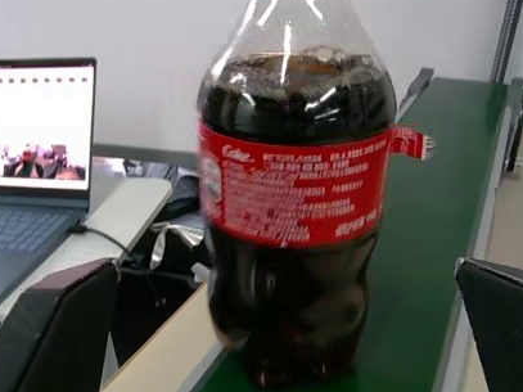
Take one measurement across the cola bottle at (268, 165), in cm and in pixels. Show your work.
True span ≈ 6.1 cm
Edge pixels: (201, 165), (386, 165)
Span in pixels = 386 − 201 = 185 px
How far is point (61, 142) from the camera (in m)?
0.82
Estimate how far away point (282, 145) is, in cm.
15.2
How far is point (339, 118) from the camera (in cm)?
15.1
